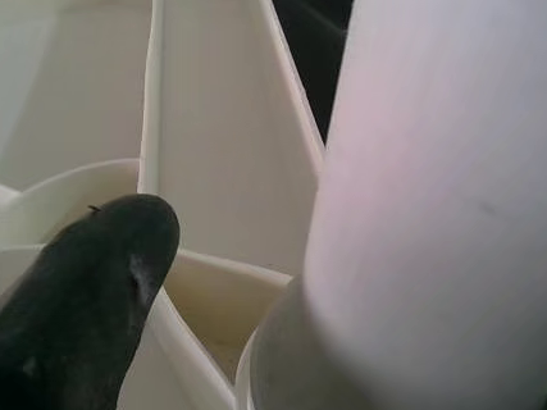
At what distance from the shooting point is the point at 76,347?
65 millimetres

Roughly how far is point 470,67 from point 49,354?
0.054 metres

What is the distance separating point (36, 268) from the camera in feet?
0.234

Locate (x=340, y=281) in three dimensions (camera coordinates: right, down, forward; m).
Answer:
(0.008, 0.009, 0.060)

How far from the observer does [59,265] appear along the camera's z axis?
71 millimetres

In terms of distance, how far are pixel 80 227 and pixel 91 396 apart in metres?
0.026

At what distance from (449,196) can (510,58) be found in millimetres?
14

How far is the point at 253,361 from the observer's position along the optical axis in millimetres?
81

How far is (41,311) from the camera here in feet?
0.209

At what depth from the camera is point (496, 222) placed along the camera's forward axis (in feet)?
0.161

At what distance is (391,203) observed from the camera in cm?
5.3

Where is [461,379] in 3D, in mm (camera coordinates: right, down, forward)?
(21, 20, 59)

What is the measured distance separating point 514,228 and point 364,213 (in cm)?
1.5

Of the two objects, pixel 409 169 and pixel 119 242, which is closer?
pixel 409 169

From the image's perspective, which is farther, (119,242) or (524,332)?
(119,242)

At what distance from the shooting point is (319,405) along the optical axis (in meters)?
0.069

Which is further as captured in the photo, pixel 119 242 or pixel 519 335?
pixel 119 242

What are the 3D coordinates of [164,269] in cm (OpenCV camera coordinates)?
(-1.8, 1.1, 8.9)

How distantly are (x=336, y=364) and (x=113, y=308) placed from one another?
31 mm

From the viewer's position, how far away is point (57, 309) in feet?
0.213
